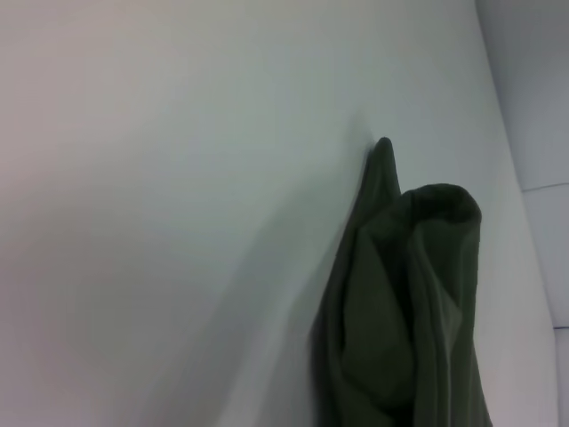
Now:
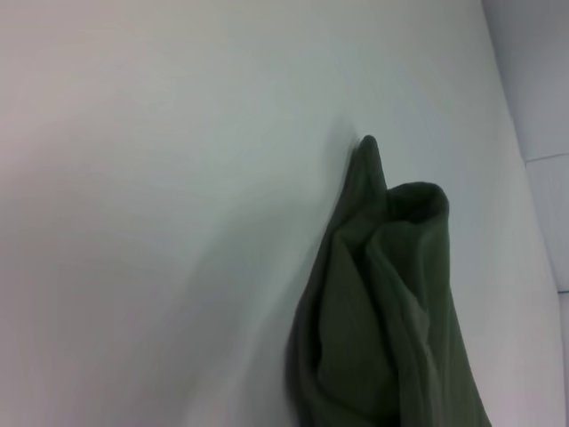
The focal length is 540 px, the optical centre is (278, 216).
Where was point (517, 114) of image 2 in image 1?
[515, 140]
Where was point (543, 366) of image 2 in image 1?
[539, 407]
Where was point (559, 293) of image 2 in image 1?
[555, 328]
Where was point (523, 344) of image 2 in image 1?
[518, 383]
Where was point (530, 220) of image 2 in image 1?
[526, 250]
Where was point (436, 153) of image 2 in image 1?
[428, 170]
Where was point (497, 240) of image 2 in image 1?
[492, 269]
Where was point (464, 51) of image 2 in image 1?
[461, 68]
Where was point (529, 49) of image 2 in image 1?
[528, 73]
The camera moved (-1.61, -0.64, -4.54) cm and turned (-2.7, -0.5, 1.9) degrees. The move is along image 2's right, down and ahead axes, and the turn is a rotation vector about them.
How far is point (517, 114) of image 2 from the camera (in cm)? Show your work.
Match in image 1: (515, 140)
Lens distortion: small
Corrected for the turn = (515, 140) rotated by (2.7, 0.5, -1.9) degrees = (519, 105)
Shift in y = 105 - 114 = -9 px, too small to triangulate
Estimated depth ≈ 96.8 cm
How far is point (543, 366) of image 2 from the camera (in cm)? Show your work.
Match in image 1: (539, 407)
Lens distortion: small
Corrected for the turn = (539, 407) rotated by (2.7, 0.5, -1.9) degrees = (547, 371)
Shift in y = 371 - 366 = 5 px, too small to triangulate
Estimated depth ≈ 84.6 cm
